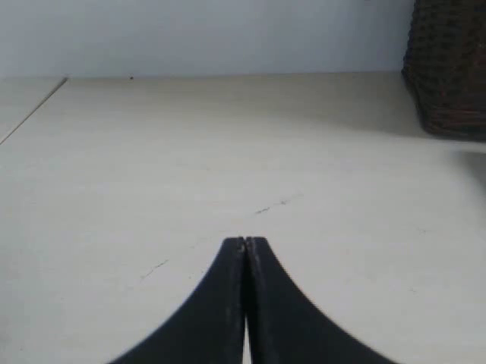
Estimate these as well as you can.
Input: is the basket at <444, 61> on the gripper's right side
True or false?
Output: true
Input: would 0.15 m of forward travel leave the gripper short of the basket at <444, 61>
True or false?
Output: true
